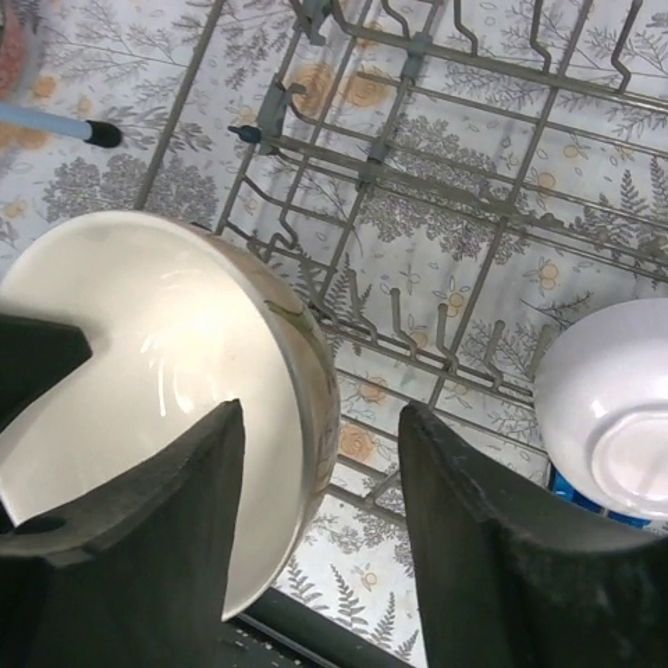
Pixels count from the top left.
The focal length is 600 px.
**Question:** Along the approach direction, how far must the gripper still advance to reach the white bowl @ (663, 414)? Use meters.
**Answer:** ~0.054 m

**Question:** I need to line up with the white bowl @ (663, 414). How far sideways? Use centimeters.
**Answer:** right by 14.1 cm

